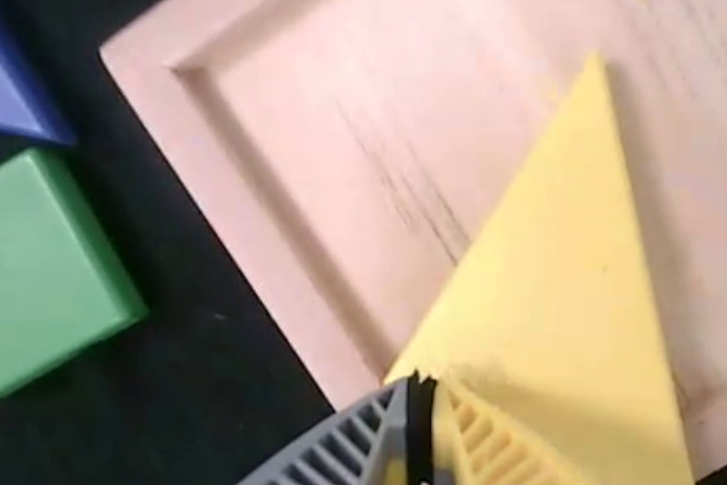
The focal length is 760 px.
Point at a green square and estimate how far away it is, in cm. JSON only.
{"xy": [35, 283], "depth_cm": 13.3}
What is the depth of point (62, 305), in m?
0.13
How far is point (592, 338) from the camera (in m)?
0.12
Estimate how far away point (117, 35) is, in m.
0.13
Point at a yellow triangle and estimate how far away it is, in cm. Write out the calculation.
Location: (540, 321)
Opposite edges: (432, 376), (659, 327)
Span in the image = √((659 − 432)² + (376 − 327)²) = 232 px
Actual span ≈ 3.8 cm
Depth = focal length × actual span / span in the image = 760 × 3.8 / 232 = 12.4 cm
